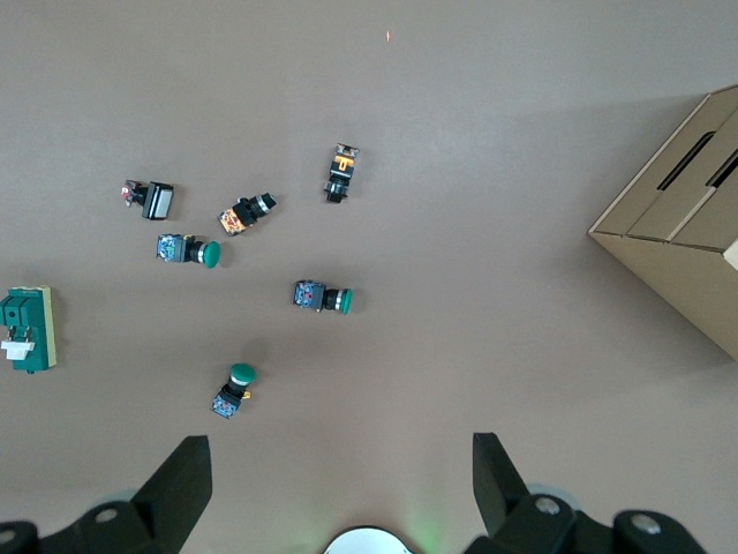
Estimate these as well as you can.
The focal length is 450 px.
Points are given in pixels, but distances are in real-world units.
dist pixel (63, 79) to pixel (364, 510)?
Around 771 millimetres.
dist pixel (80, 49) to pixel (559, 21)?
Around 641 millimetres.
dist pixel (103, 89) to pixel (531, 442)?
Around 806 millimetres.
